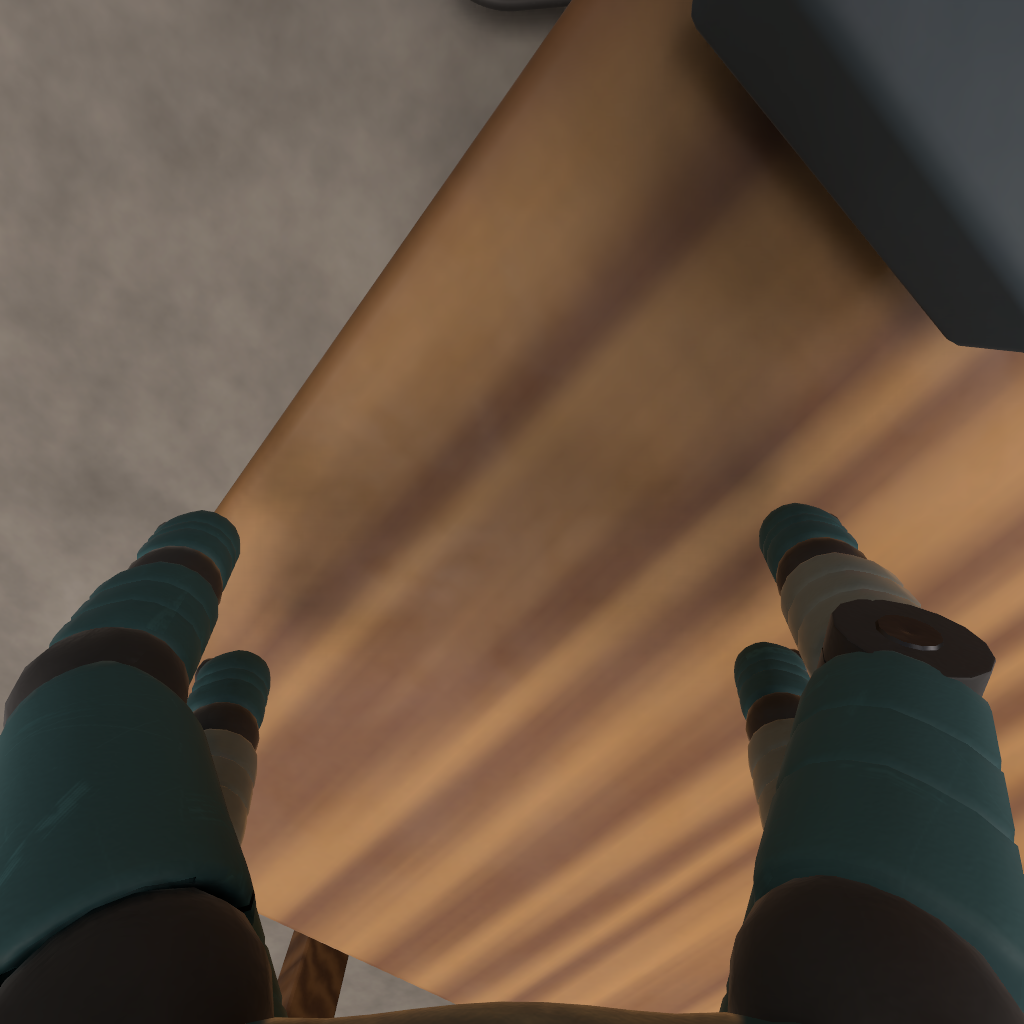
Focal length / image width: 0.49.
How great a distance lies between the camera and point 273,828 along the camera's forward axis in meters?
0.19

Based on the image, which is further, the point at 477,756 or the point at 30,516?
the point at 30,516

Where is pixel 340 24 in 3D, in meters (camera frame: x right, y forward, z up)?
(-0.251, 0.773, 0.713)

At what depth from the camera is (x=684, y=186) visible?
0.12 metres

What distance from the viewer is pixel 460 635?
0.537 ft

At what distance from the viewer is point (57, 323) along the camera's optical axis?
3.020 feet

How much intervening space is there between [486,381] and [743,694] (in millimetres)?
97

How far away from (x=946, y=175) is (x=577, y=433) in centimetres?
8.3

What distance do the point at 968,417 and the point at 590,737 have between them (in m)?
0.14

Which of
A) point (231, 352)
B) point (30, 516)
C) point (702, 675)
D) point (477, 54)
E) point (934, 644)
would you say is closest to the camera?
point (934, 644)

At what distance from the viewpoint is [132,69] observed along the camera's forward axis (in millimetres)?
789

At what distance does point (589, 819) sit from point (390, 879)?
82mm

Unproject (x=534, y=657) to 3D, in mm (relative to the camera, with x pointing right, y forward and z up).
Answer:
(7, 167, -46)

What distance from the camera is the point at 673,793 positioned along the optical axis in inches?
7.50

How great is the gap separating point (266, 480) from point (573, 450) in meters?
0.08

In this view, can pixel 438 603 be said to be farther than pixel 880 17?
Yes

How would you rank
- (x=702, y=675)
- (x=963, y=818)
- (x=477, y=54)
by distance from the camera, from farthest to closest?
(x=477, y=54) > (x=702, y=675) > (x=963, y=818)

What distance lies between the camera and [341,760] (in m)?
0.18

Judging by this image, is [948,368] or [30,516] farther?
[30,516]

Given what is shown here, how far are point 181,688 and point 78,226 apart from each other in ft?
3.76

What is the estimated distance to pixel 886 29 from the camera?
0.241 ft

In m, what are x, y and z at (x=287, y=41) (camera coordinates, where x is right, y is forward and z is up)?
(-0.331, 0.779, 0.694)

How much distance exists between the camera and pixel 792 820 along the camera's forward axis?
0.05 m
